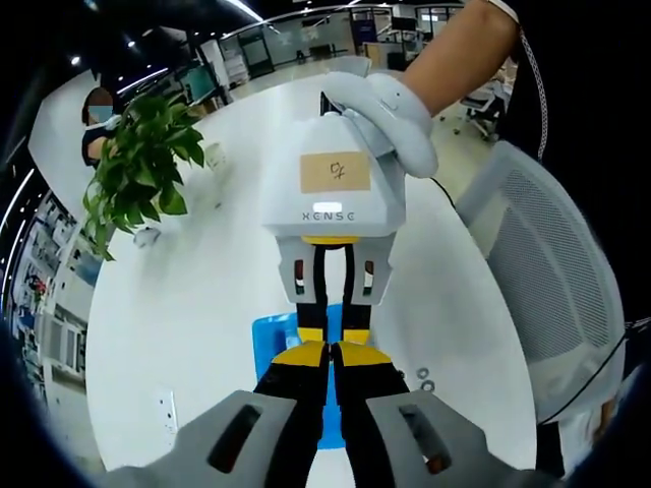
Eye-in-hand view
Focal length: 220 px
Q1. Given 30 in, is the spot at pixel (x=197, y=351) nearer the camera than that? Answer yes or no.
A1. Yes.

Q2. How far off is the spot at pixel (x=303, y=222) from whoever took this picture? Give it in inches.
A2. 3.1 in.

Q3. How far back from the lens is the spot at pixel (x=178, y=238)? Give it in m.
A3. 0.445 m.

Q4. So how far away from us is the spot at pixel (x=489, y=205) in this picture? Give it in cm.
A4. 29.3 cm.

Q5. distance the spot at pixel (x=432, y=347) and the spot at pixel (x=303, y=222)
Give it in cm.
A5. 25.4 cm.

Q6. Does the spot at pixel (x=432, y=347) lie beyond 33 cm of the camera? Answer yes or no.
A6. No.

